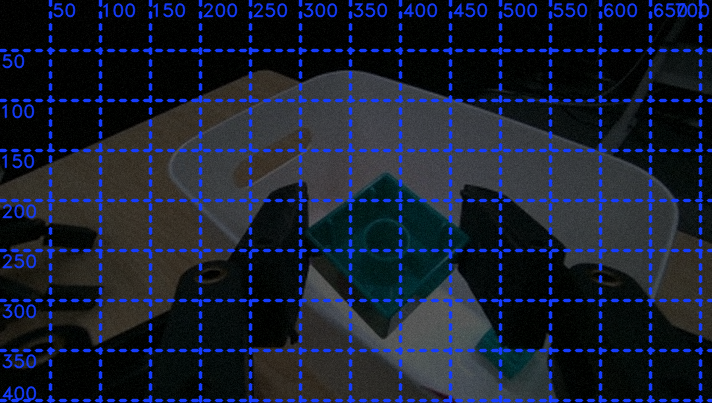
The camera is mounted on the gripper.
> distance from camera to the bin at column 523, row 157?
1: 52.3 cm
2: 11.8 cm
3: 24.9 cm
3
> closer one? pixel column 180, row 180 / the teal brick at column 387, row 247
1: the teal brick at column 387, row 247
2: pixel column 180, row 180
1
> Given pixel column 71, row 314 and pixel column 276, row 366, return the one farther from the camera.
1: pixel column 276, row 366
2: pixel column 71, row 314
2
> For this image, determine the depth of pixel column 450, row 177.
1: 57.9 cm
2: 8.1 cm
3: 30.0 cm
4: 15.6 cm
3
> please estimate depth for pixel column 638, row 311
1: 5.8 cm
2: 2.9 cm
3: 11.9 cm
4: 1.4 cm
1
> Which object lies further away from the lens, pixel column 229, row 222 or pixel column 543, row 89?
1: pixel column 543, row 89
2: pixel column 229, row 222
1
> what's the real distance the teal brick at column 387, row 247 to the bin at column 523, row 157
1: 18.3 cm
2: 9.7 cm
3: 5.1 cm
1
